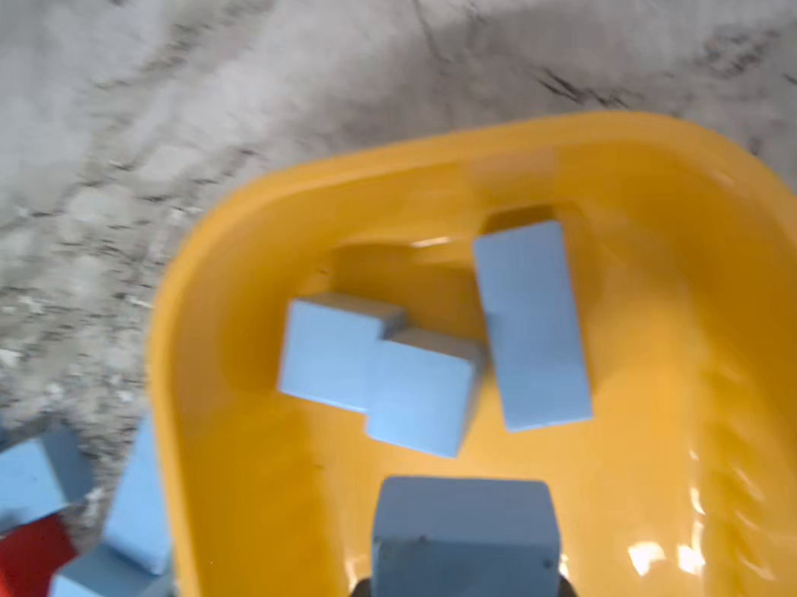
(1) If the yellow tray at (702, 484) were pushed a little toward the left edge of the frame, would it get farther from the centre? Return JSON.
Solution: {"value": "no"}
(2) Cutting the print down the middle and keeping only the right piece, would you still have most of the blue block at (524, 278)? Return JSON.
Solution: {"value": "yes"}
